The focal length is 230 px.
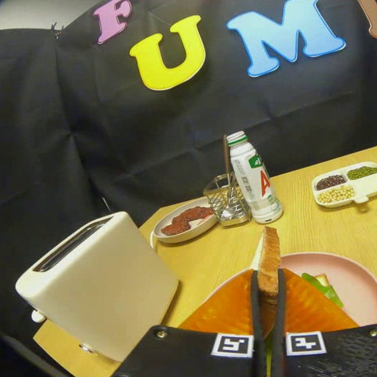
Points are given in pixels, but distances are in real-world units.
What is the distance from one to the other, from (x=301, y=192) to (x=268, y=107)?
366 mm

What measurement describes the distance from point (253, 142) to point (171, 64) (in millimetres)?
463

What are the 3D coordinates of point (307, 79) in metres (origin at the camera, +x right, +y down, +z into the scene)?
(0.345, -0.400, 0.590)

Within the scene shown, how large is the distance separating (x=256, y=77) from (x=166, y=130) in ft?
1.276

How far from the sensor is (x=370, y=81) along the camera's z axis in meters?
0.497

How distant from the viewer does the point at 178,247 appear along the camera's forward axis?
0.511 metres

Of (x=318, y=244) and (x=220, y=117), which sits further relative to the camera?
(x=220, y=117)

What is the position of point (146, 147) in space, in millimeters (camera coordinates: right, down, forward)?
(-172, -179, 910)

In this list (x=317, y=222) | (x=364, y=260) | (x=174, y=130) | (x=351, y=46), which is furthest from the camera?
(x=174, y=130)

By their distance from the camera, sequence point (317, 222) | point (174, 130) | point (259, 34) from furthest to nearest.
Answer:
point (174, 130) > point (259, 34) > point (317, 222)

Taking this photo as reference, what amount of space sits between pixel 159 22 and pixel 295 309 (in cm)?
106.9

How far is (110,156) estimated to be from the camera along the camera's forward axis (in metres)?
0.993

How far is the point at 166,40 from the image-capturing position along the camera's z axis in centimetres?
74.2

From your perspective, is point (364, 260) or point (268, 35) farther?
point (268, 35)

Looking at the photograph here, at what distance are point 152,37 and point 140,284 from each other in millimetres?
953

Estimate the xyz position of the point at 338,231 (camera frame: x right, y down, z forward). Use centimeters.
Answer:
(22.6, 8.1, 30.1)

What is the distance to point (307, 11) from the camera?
1.620ft

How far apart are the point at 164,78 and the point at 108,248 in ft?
2.458

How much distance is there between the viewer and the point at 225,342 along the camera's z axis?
2.62 inches

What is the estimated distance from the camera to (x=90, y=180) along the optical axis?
3.565ft

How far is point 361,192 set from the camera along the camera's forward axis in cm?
33.3

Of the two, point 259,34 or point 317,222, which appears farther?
point 259,34

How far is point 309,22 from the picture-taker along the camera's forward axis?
51.0cm
